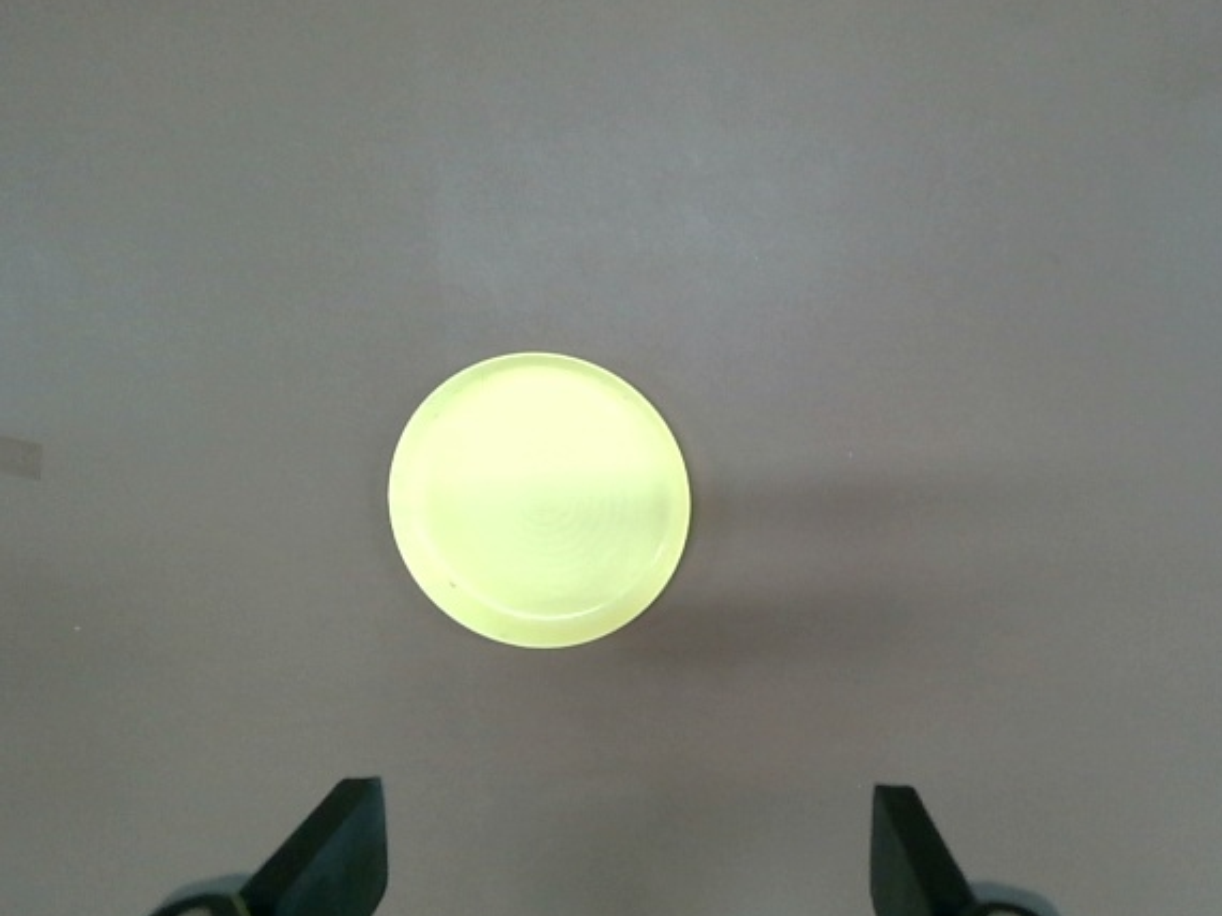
Tell me if the yellow plate @ (540, 484) would slide into a 30 cm opening without touching the sides. Reply YES or NO.
YES
What's the camera's distance to the yellow plate @ (540, 484)?
52.3 cm
